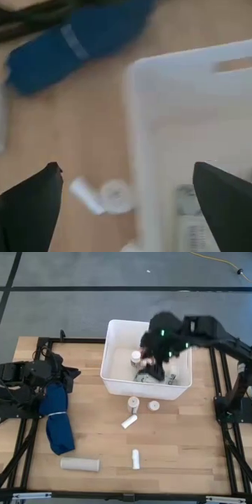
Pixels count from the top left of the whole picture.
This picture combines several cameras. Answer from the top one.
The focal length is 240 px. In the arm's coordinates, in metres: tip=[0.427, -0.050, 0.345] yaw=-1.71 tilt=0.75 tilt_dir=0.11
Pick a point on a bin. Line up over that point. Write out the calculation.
Bin: pixel (230, 97)
Spot straight below the gripper: (158, 212)
Offset right in the image ≈ 0.131 m
Offset up in the image ≈ 0.178 m
Image right, in the arm's axes = (cos(yaw), sin(yaw)) = (cos(-1.71), sin(-1.71)) = (-0.139, -0.990)
Image up, in the arm's axes = (-sin(yaw), cos(yaw)) = (0.990, -0.139)
Move = offset right × image right + offset up × image up = 0.131 × (-0.139, -0.990) + 0.178 × (0.990, -0.139) = (0.158, -0.154) m
Target = tip + move = (0.427, -0.050) + (0.158, -0.154) = (0.585, -0.204) m
Length of the move = √(0.158² + (-0.154)²) = 0.221 m
Lined up before moving (within 0.02 m)? 0.221 ≥ 0.02, so no
